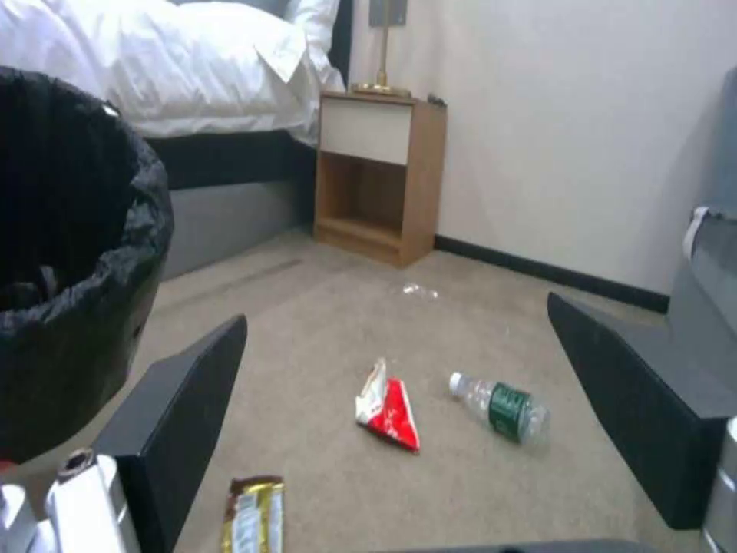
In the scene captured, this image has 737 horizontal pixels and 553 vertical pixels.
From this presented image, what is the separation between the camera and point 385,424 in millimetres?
608

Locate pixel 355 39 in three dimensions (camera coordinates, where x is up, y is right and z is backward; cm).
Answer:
(77.7, -6.1, -167.0)

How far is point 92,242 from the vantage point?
1.417 feet

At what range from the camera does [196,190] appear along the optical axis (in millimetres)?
1104

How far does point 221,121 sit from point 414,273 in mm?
716

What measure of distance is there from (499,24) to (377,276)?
2.723 ft

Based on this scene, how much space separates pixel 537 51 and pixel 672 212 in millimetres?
593

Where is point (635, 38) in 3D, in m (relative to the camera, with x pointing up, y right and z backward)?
(0.555, 0.839, -1.178)

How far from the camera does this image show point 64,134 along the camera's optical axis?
384 millimetres

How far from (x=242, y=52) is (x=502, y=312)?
97.1 centimetres

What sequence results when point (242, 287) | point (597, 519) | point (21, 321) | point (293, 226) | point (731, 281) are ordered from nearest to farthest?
point (21, 321) < point (597, 519) < point (731, 281) < point (242, 287) < point (293, 226)

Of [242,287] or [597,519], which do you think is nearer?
[597,519]

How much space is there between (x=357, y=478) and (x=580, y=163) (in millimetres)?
1183

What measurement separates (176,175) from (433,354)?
0.790 metres

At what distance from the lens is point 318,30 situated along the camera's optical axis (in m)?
1.539

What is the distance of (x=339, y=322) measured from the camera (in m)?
0.960

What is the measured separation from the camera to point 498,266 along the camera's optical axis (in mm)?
1503

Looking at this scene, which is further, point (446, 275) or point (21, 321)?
point (446, 275)

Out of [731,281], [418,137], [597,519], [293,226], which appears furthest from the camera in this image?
[293,226]

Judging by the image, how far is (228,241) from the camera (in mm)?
1253

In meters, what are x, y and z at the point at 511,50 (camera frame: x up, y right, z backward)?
(0.607, 0.519, -1.365)

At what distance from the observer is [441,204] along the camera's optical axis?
1.586 m

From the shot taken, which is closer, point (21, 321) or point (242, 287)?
point (21, 321)
